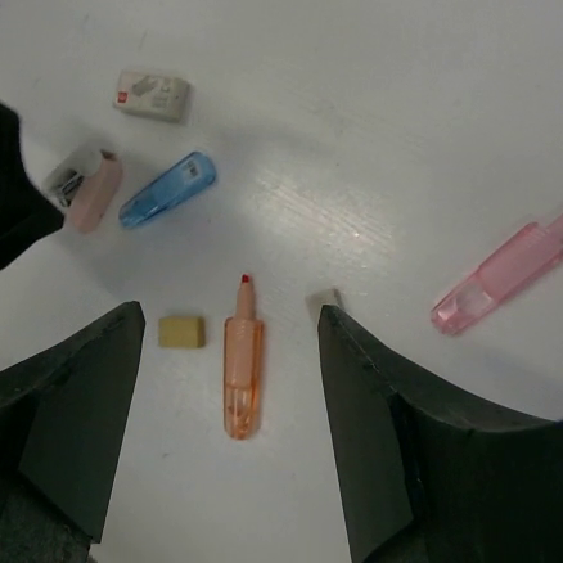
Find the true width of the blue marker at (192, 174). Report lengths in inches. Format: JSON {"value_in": 1.0}
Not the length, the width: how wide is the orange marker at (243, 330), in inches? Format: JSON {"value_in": 1.0}
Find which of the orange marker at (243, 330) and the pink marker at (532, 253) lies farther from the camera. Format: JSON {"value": "orange marker"}
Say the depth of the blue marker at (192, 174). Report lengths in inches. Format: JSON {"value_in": 14.5}
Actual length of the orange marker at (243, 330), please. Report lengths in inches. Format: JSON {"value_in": 4.4}
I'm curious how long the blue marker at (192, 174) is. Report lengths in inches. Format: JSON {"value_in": 3.4}
